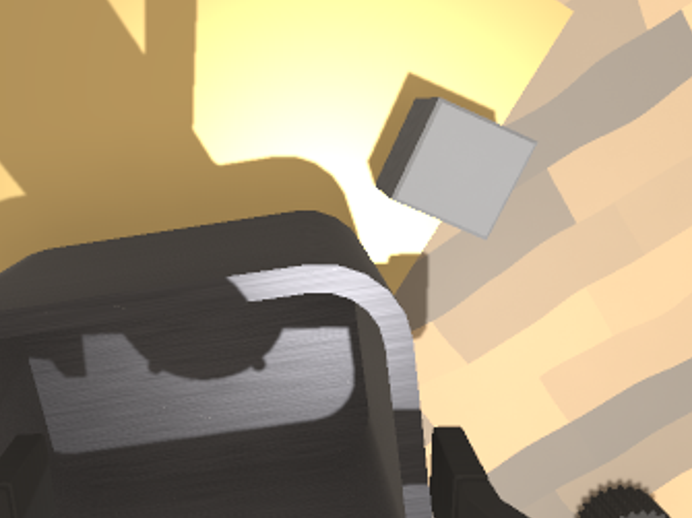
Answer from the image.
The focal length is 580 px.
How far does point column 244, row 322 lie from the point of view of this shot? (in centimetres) Approximately 20.0 centimetres.
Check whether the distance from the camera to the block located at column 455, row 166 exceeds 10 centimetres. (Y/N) Y.
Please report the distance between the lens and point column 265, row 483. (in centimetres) Approximately 20.3 centimetres.
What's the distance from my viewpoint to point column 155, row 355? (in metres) Approximately 0.199 metres.
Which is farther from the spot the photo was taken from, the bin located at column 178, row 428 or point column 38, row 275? The bin located at column 178, row 428.
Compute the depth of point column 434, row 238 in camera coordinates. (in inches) Approximately 8.0 inches.
